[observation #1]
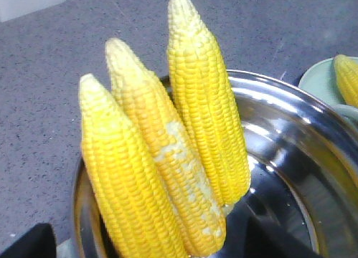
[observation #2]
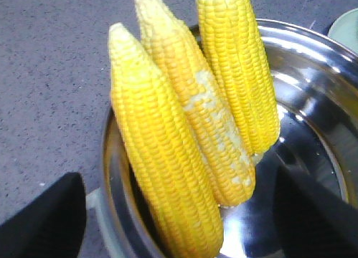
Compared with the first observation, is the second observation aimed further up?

No

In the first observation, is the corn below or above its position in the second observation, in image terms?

Below

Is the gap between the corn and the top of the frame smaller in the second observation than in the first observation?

Yes

